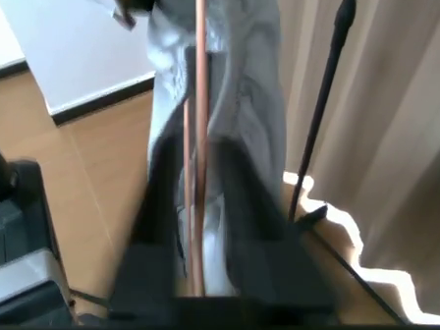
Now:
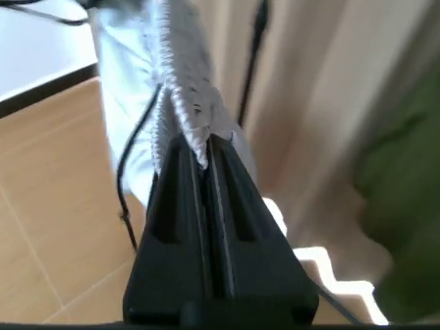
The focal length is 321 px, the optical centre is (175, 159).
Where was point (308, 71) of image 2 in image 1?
[399, 74]
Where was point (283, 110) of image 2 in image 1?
[367, 117]
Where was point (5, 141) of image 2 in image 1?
[94, 134]
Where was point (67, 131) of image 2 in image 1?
[148, 129]
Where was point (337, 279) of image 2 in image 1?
[420, 311]
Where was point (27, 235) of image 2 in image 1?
[104, 218]
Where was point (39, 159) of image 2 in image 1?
[121, 152]
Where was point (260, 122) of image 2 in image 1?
[341, 128]
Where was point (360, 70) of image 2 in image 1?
out of view
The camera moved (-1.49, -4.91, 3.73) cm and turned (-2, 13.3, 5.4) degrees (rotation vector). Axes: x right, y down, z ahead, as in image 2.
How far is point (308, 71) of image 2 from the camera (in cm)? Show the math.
In image 1: (399, 74)
Lens distortion: small
Without the rotation = (399, 74) rotated by (2, -13.3, -5.4) degrees = (296, 57)
Disparity in y = 57 - 71 = -14 px
Pixels from centre = 57 - 159 = -102 px
Depth = (focal length * move down - pixels from centre * move ahead) / disparity = (321 * (-4.91) - (-102) * 3.73) / (-14) = (-1576.11 - (-380.46)) / (-14) = -1195.65 / (-14) = 85.4 cm
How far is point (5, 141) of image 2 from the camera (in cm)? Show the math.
In image 1: (94, 134)
Lens distortion: small
Without the rotation = (94, 134) rotated by (2, -13.3, -5.4) degrees = (5, 132)
Disparity in y = 132 - 141 = -9 px, too small to triangulate
Depth by eye ≈ 162.9 cm
